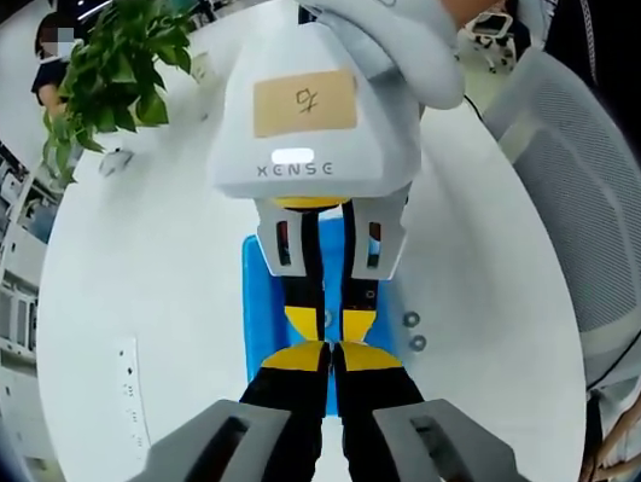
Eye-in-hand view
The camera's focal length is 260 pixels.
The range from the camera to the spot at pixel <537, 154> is 27.7 cm.
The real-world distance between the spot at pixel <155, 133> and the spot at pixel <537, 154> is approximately 78.4 cm.
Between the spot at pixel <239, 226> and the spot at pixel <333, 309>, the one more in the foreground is the spot at pixel <333, 309>.
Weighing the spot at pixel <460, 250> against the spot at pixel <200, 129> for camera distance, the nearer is the spot at pixel <460, 250>.
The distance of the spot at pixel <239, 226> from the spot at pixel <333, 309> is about 16.0 cm.
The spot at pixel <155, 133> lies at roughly 48.1 cm from the camera.
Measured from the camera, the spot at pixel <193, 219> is 33.8 cm away.
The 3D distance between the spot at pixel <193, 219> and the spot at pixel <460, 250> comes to 35.0 cm.
